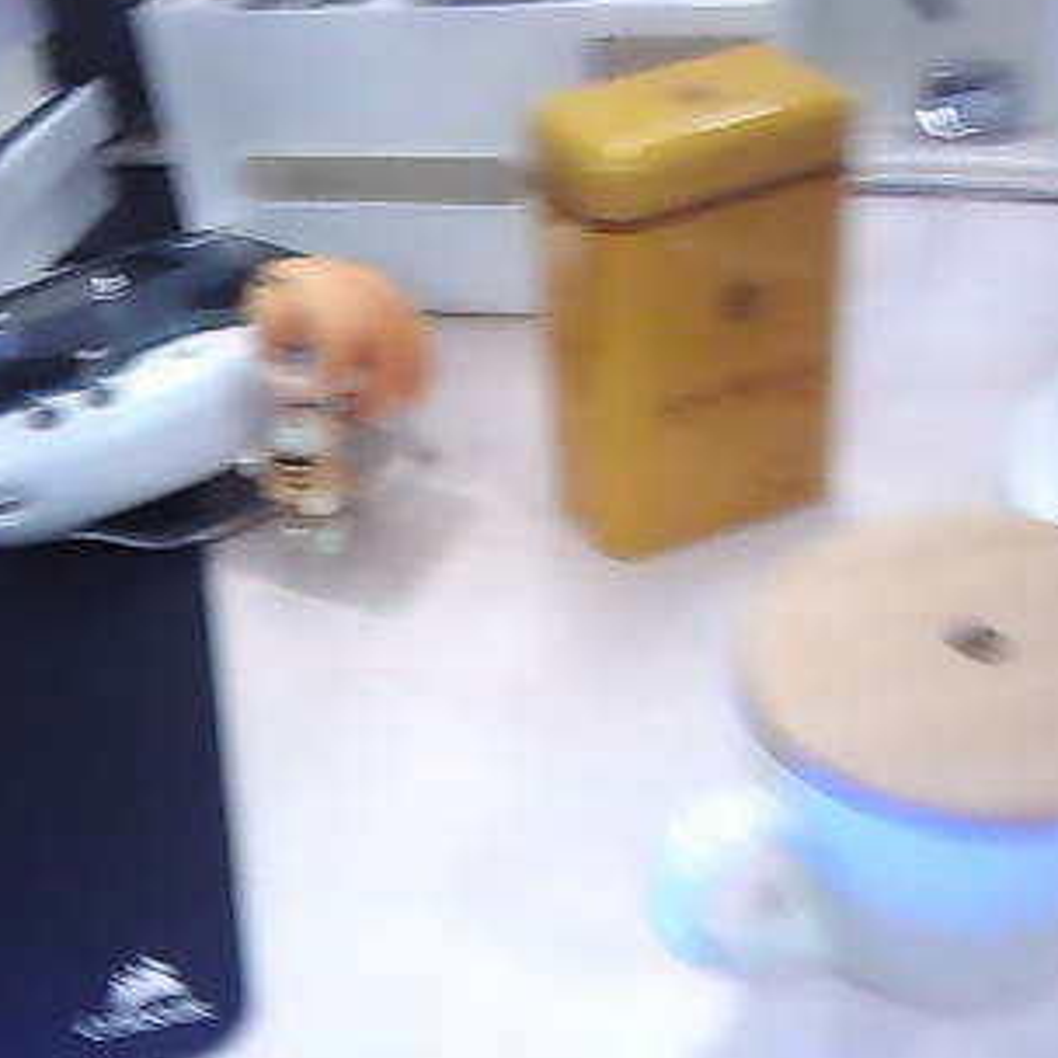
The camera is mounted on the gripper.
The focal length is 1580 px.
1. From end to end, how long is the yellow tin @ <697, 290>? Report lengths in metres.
Estimated 0.141 m.
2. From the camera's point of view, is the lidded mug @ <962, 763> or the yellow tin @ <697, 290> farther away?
The yellow tin, I'd say.
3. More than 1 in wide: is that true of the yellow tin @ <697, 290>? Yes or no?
yes
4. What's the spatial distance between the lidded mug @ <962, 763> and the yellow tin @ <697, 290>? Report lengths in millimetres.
Roughly 197 mm.
